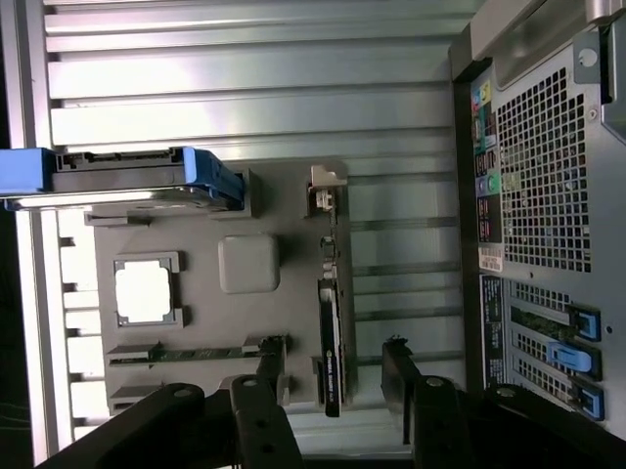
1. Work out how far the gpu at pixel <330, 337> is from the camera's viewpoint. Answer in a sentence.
The gpu at pixel <330, 337> appears at a camera distance of 25.7 cm.
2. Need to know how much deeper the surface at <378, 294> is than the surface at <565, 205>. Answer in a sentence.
The difference in camera distance, the surface at <378, 294> minus the surface at <565, 205>, is 12.8 cm.
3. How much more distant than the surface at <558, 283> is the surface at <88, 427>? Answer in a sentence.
The depth of the surface at <88, 427> exceeds that of the surface at <558, 283> by 11.8 cm.
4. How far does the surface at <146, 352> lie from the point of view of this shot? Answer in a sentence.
In this image, the depth of the surface at <146, 352> is roughly 30.6 cm.
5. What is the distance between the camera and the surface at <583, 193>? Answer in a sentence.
The estimated depth of the surface at <583, 193> from the camera is 20.0 cm.
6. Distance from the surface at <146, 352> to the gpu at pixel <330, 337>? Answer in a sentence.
The real-world distance between the gpu at pixel <330, 337> and the surface at <146, 352> is approximately 15.4 cm.
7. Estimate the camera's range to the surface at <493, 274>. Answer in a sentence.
The range from the camera to the surface at <493, 274> is 30.0 cm.
